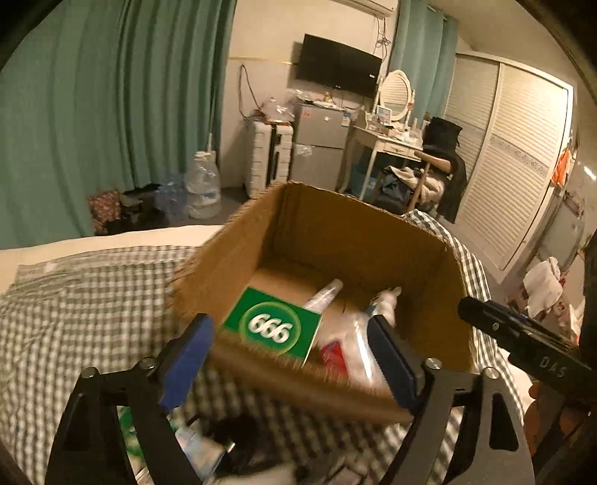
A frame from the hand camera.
How far into the scene is the green packet at (272, 328), counting from the camera, in millimeters? Answer: 225 mm.
From where this photo was taken, how far away is the open cardboard box at (440, 309), in millimeters? Answer: 241 mm.
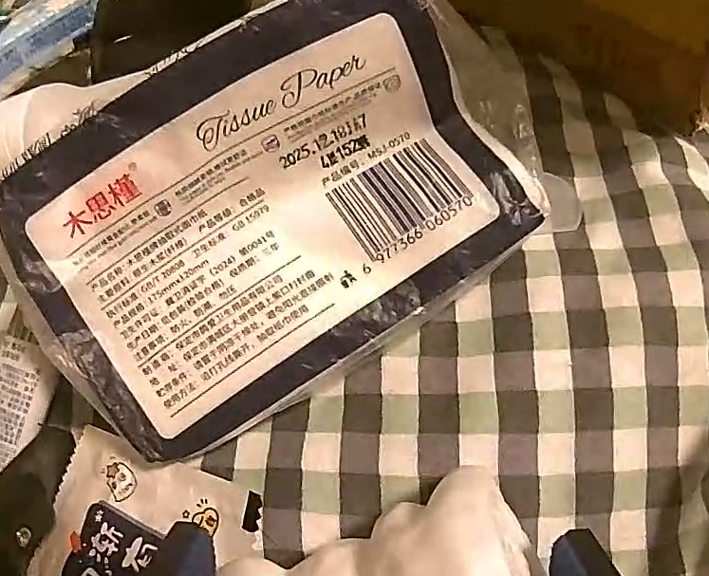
How far into the scene is the small printed sachet at (120, 551), counting from the camera, in millimeters? Answer: 129 mm.
From where this photo was taken, how far away is the dark blue tissue paper pack at (270, 199), in millimeters? Answer: 145 mm.
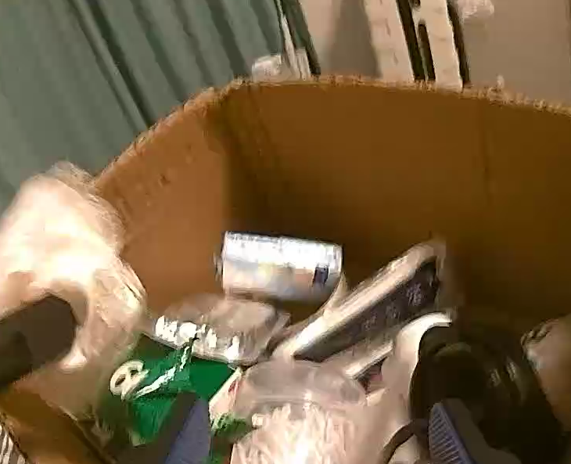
How far into the scene is the can at (282, 264), counting from the camera, in millimeters? Answer: 295 mm.
From where this photo was taken, how far away is the spot at (487, 348), in millimeters? Answer: 175 mm.
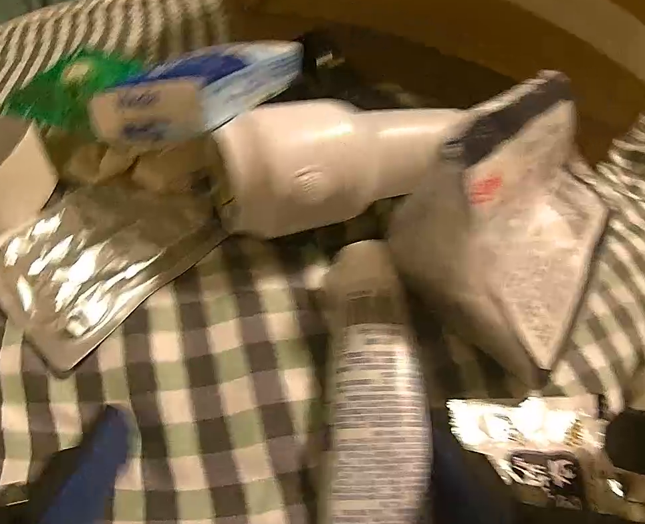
How far into the scene is the tube at (373, 446), counting from the camera, in millimeters? Answer: 98 mm.
From where this photo was taken, how far away is the spot at (254, 72), in millimeters? Answer: 128 mm.
